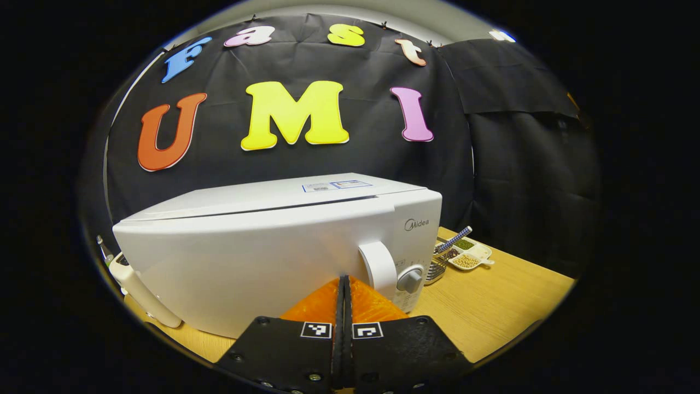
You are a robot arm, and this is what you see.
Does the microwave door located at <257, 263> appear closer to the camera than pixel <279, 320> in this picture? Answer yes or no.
No.
